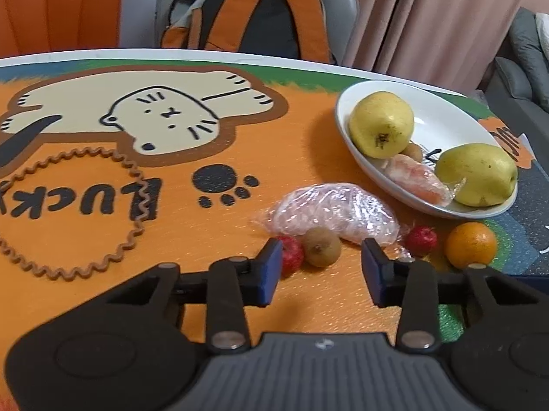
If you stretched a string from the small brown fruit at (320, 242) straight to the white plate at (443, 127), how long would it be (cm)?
approx. 25 cm
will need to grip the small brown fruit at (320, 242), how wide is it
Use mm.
approx. 25 mm
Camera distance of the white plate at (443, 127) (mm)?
approx. 380 mm
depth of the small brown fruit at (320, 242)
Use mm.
approx. 208 mm
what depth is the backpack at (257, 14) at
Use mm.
approx. 610 mm
